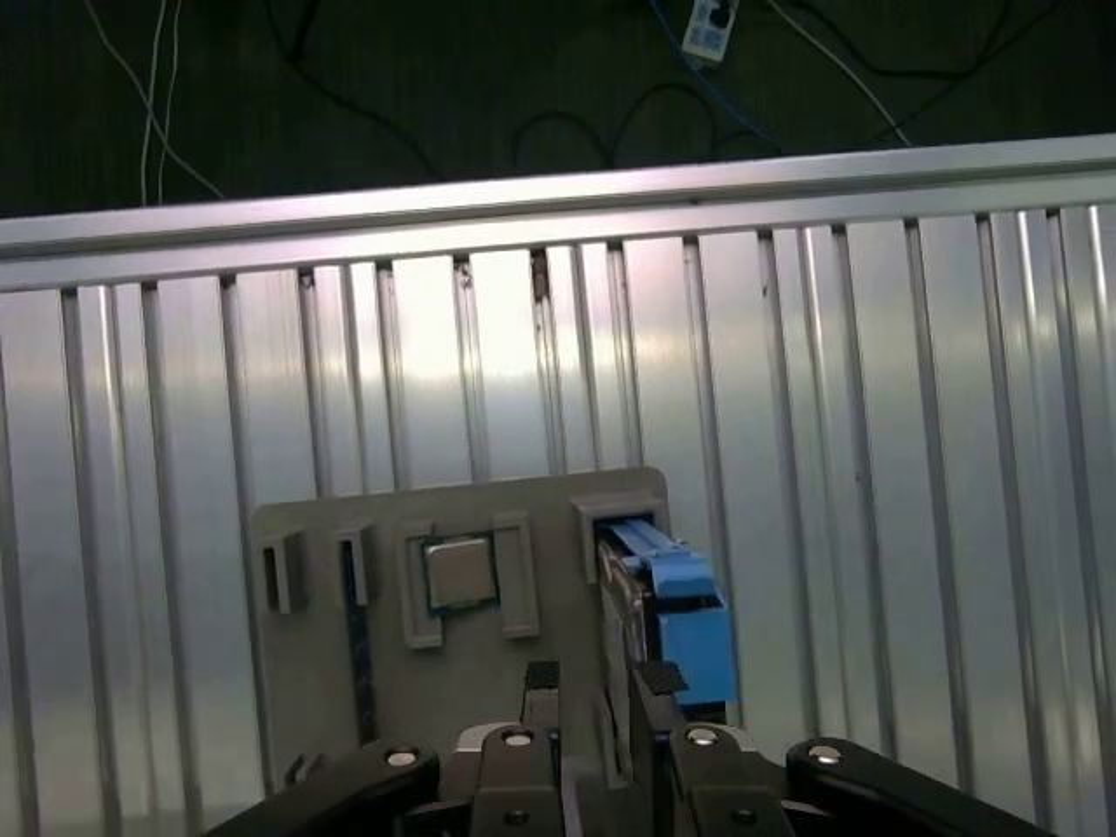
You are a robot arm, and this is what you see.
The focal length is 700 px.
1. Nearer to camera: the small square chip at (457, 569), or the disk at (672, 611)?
the disk
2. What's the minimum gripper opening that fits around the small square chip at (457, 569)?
3.1 cm
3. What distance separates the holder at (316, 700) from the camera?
34.1 cm
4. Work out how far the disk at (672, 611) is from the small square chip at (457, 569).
16.0 cm
